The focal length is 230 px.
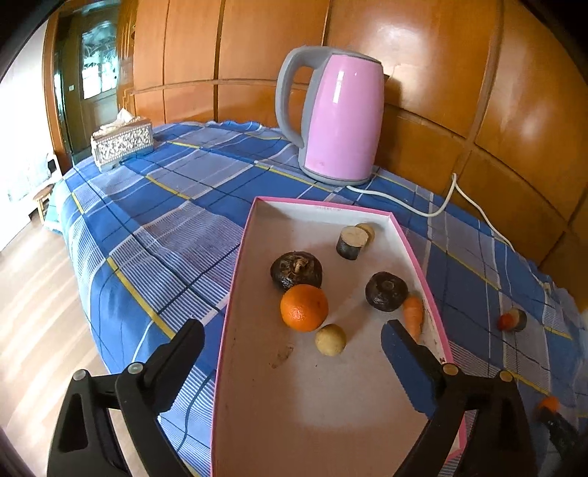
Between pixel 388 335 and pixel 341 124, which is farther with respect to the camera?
pixel 341 124

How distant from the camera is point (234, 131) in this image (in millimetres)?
568

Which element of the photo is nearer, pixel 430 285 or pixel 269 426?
pixel 269 426

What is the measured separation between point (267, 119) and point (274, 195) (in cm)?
39.9

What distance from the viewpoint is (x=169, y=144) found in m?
0.496

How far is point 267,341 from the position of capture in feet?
0.575

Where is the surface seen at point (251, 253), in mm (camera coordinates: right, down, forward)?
(-42, -2, 236)

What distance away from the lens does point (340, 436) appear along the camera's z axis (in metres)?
0.124

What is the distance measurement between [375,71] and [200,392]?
1.486 feet

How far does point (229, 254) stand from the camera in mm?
243

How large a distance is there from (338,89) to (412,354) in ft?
1.148

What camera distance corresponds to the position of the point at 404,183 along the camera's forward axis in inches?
16.91

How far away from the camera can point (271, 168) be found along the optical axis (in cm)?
40.1

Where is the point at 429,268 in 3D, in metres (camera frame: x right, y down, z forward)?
(0.184, 0.017, 0.263)

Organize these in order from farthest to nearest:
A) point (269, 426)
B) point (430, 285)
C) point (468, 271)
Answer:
point (468, 271) → point (430, 285) → point (269, 426)

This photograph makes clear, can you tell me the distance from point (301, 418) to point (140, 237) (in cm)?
26.9

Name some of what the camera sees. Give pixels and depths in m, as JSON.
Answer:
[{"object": "tissue box", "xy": [122, 140], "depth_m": 0.375}, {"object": "small carrot", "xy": [414, 313], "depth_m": 0.188}, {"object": "pink-rimmed box", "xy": [234, 293], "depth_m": 0.183}, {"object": "cut stub", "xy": [351, 242], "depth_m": 0.241}, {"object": "small yellow fruit", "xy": [330, 339], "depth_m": 0.159}, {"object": "pink kettle", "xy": [340, 117], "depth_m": 0.298}]

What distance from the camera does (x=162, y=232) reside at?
0.837 feet
